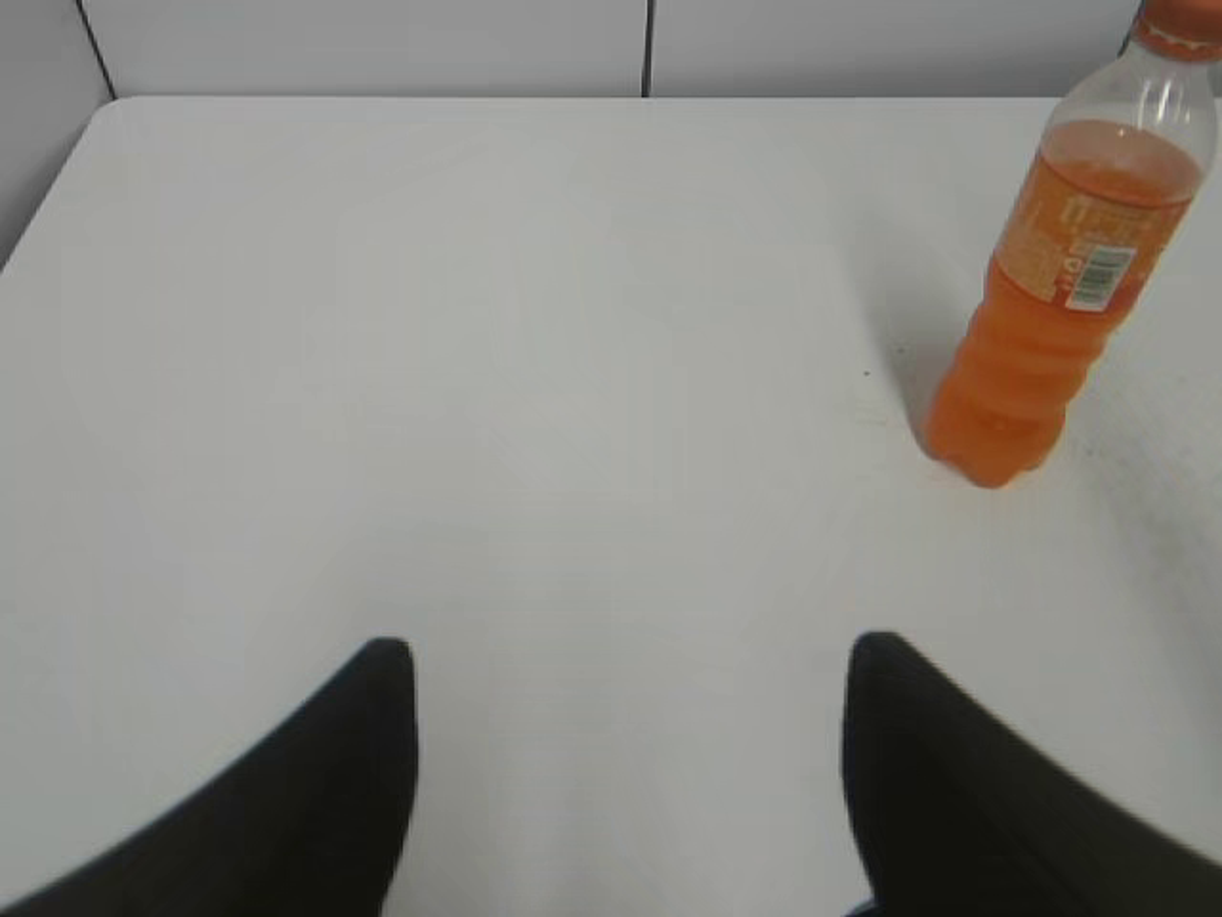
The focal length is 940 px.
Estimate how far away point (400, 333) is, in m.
0.52
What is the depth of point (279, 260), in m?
0.56
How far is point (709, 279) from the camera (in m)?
0.56
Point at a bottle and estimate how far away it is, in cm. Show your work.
Position in the image: (1049, 316)
Edge pixels: (1017, 197), (1152, 272)
Apparent size = sqrt((1152 - 1017)**2 + (272 - 197)**2) = 154 px
Physical size ~ 6.0 cm
Distance from the camera = focal length * physical size / apparent size = 940 * 6.0 / 154 = 36.6 cm
